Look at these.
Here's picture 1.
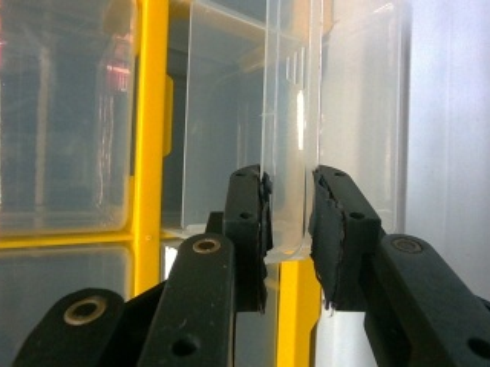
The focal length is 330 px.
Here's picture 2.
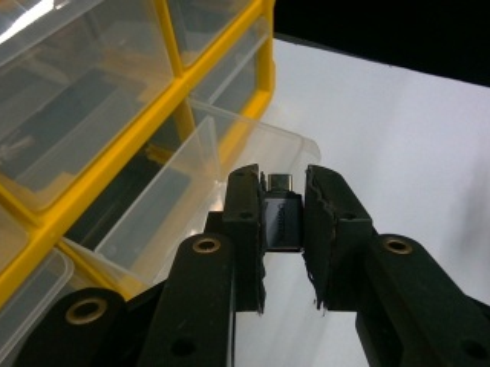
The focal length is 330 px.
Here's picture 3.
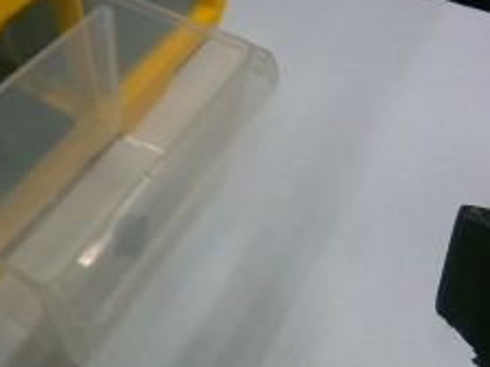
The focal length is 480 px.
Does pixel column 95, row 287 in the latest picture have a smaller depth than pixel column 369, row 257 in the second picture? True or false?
False.
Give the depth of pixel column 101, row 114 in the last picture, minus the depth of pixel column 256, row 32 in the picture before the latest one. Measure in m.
-0.043
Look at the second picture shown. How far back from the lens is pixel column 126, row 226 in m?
0.186
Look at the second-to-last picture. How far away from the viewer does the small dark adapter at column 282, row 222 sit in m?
0.090
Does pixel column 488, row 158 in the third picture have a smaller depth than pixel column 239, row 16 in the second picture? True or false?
False.
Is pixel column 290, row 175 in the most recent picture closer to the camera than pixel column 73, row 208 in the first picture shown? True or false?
False.
